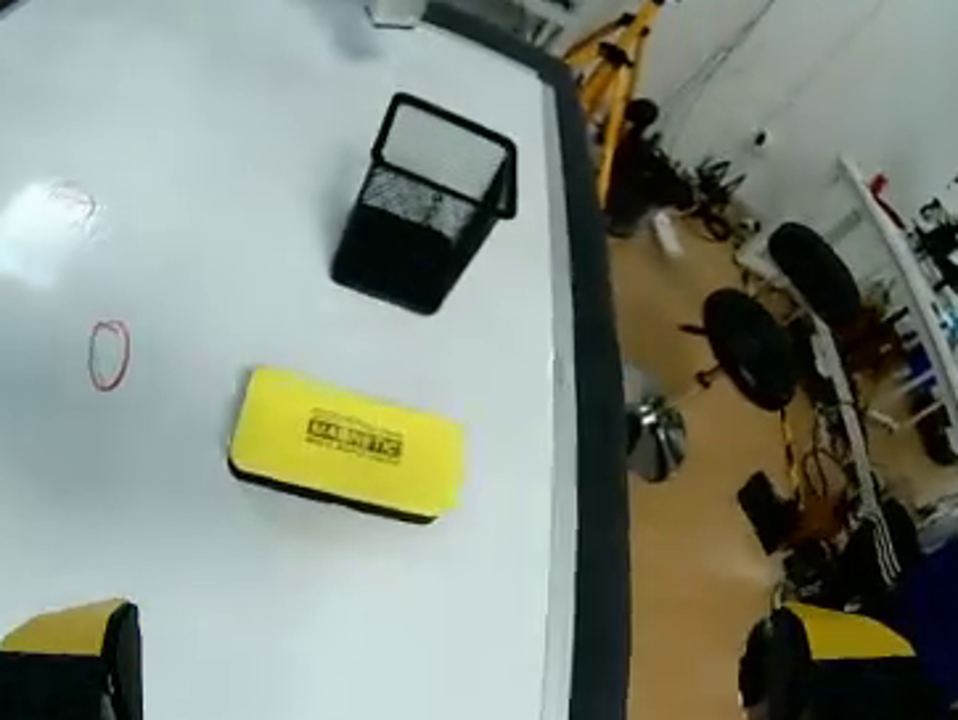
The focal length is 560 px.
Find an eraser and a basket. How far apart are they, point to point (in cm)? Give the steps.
Eraser: pixel (348, 446), depth ~ 25.2 cm
Basket: pixel (427, 205), depth ~ 27.2 cm
Offset in the image plane ~ 12.3 cm
Depth offset = 27.2 - 25.2 = 2.0 cm
Total distance = sqrt(offset in the image plane**2 + depth offset**2) = sqrt(12.3**2 + 2.0**2) = 12.5 cm
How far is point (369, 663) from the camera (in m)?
0.231
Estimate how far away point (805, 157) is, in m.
2.437
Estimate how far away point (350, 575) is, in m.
0.249
